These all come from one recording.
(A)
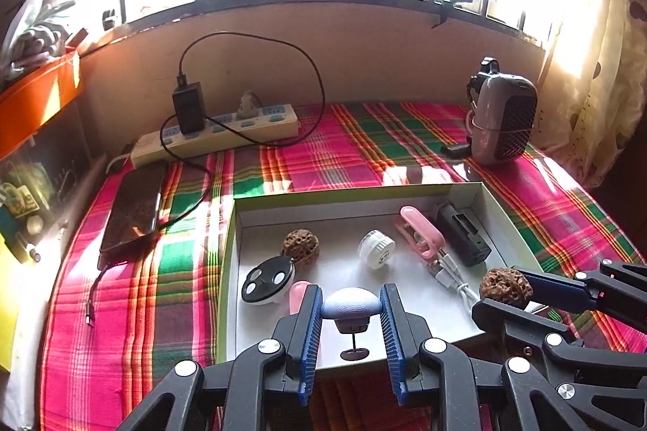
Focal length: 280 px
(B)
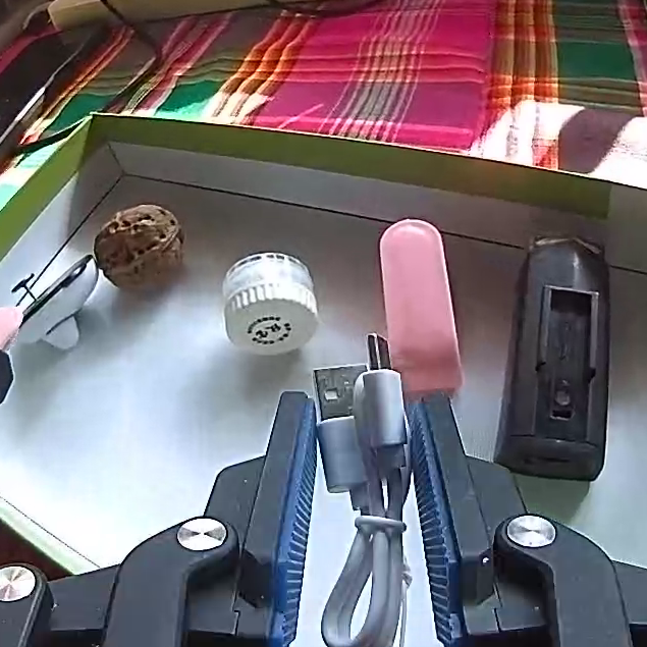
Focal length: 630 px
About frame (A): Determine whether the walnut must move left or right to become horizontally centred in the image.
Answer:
Left.
